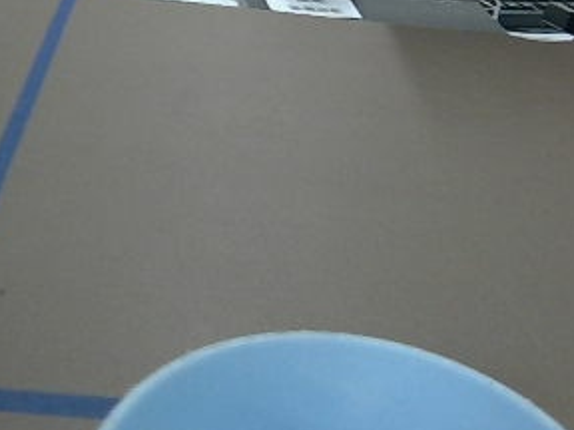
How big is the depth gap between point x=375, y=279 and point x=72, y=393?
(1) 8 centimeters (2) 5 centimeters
1
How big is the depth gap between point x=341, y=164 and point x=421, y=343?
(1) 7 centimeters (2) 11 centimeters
2
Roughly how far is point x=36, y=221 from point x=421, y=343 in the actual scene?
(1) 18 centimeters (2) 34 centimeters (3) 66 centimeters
1
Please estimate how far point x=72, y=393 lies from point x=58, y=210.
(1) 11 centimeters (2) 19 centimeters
1
